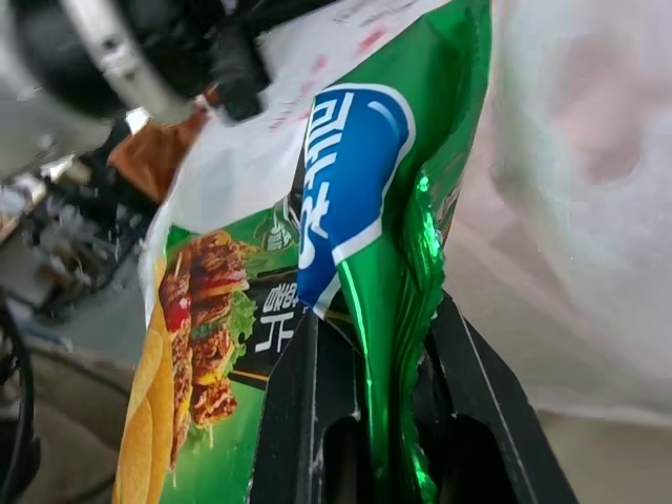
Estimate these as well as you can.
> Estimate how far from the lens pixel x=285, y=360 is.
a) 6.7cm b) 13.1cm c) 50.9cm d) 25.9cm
a
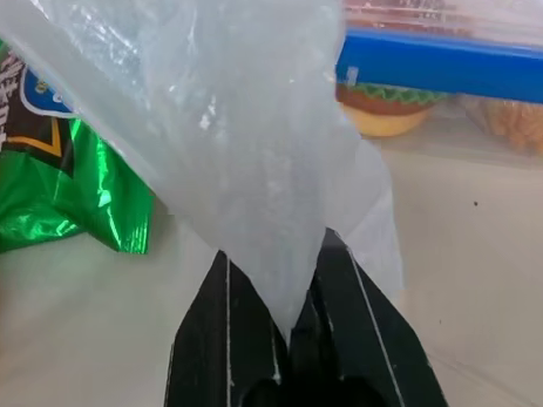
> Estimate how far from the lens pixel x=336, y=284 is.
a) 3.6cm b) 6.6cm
b
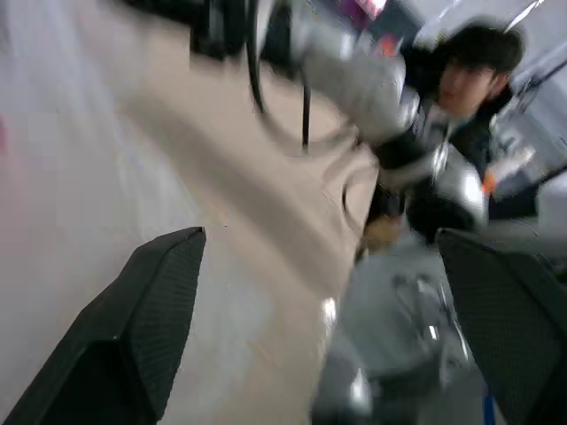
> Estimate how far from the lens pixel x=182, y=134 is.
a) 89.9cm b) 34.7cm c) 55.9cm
b
